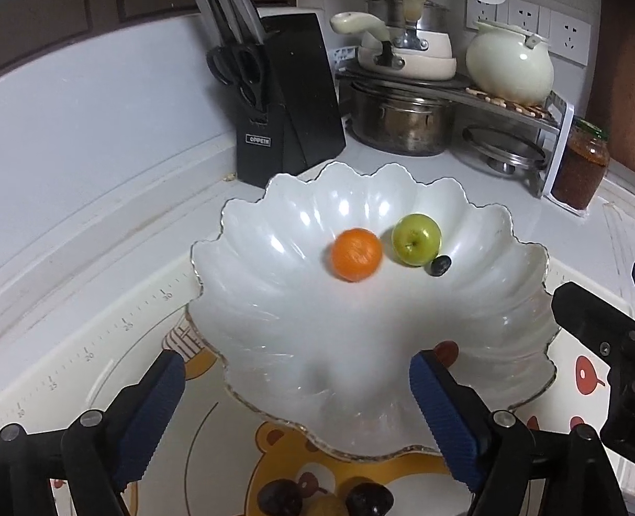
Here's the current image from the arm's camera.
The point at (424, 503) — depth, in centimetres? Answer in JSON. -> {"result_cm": 15.4}
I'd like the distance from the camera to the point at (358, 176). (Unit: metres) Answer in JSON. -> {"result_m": 0.328}
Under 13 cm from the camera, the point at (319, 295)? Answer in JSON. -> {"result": false}
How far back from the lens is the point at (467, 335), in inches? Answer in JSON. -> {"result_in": 9.5}
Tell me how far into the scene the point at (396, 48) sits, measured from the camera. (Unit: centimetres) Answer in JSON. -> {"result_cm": 41.8}
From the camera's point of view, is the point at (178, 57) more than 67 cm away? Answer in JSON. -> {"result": false}
